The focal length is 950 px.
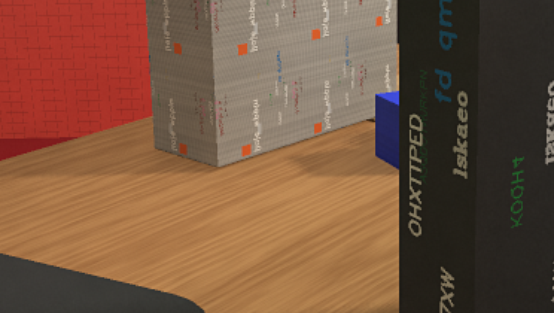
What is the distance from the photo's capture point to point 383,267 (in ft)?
1.34

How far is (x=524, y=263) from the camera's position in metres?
0.30

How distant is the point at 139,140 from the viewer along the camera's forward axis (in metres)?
0.60

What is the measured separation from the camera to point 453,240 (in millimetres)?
301

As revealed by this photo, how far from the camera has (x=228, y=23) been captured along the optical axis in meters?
0.52

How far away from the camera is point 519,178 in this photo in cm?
29.4

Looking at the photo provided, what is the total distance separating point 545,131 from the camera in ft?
0.97

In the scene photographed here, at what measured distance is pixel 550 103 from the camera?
0.29 m

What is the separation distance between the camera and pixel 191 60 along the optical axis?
533mm

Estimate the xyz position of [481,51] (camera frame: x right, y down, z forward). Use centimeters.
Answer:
(6.0, -3.1, 27.3)
